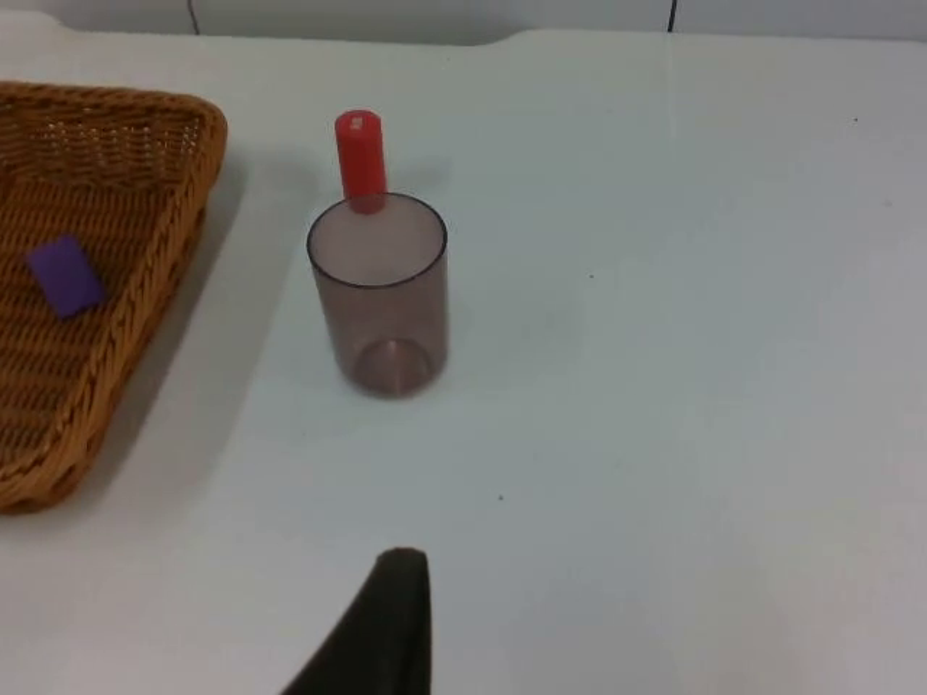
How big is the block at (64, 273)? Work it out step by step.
Physical span ~ 4.3 cm
Opposite edges: (48, 242), (85, 311)
Apparent span = sqrt((85 - 48)**2 + (311 - 242)**2) = 78 px
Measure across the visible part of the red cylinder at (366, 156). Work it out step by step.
Physical span ~ 2.7 cm
Opposite edges: (339, 160), (382, 155)
Apparent span = sqrt((382 - 339)**2 + (160 - 155)**2) = 43 px
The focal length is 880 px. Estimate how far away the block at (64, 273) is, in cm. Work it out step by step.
Distance = focal length * physical span / apparent span = 880 * 4.3 / 78 = 48.5 cm
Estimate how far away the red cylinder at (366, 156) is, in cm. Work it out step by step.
Distance = focal length * physical span / apparent span = 880 * 2.7 / 43 = 55.3 cm
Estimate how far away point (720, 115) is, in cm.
65.7
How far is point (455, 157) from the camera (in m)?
0.631
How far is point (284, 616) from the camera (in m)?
0.409
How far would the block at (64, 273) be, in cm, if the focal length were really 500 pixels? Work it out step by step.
Distance = focal length * physical span / apparent span = 500 * 4.3 / 78 = 27.6 cm
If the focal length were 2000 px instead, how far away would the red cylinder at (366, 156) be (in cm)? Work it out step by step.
Distance = focal length * physical span / apparent span = 2000 * 2.7 / 43 = 125.6 cm
